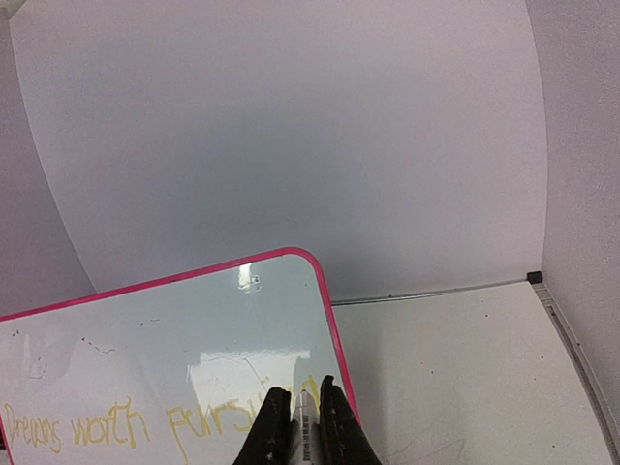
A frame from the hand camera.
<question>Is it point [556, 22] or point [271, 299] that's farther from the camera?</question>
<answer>point [556, 22]</answer>
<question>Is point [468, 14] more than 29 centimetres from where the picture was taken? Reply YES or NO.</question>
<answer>YES</answer>
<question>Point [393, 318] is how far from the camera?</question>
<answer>55.0 centimetres</answer>
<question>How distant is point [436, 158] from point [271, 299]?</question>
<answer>38.9 centimetres</answer>
